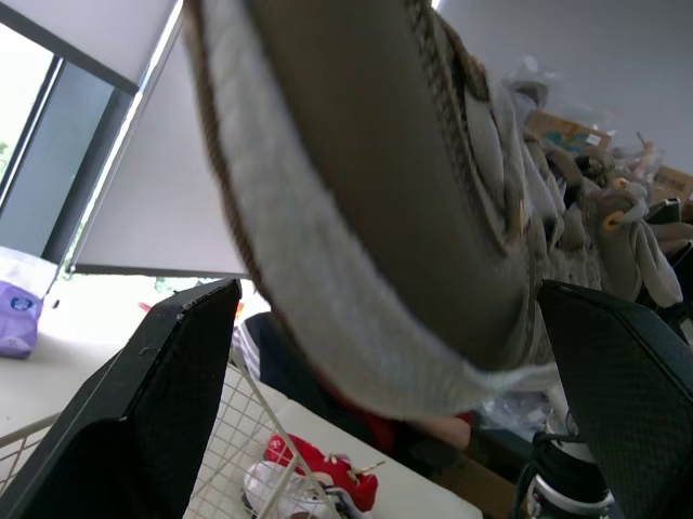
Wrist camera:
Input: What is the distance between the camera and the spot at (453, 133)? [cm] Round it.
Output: 9
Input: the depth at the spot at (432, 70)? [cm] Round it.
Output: 9
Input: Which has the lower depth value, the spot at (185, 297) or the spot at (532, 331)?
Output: spot at (185, 297)
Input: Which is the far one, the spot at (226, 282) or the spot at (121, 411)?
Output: spot at (226, 282)
